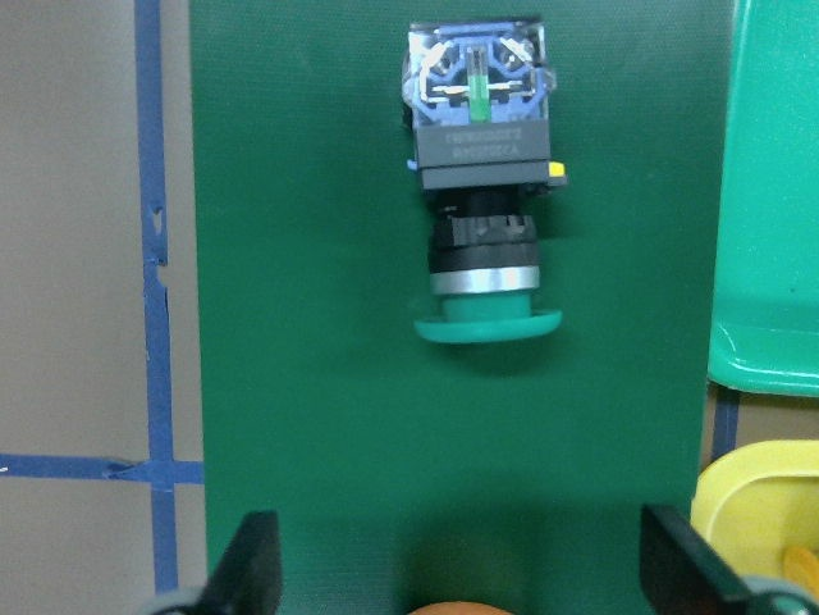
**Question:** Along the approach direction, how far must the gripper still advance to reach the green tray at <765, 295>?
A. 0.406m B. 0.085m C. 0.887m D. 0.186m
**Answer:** B

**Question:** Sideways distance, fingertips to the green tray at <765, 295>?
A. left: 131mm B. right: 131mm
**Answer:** B

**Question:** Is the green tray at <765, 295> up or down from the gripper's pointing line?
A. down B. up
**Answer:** B

